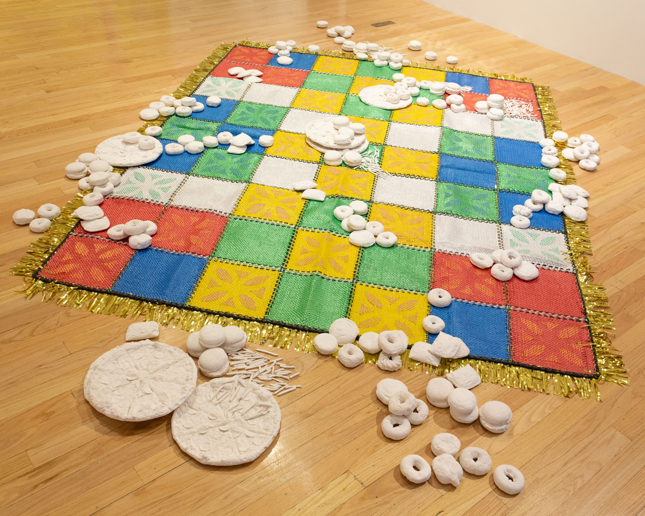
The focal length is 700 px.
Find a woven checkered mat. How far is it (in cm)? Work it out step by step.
Pixel: (302, 238)
Edges: (109, 196), (566, 242)
Apparent size = √((566 - 109)² + (242 - 196)²) = 459 px
Actual size ≈ 208.0 cm
Distance = focal length · actual size / apparent size = 700 · 208.0 / 459 = 317.2 cm
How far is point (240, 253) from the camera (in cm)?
301.1
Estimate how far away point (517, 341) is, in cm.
274.7
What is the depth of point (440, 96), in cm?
419.3
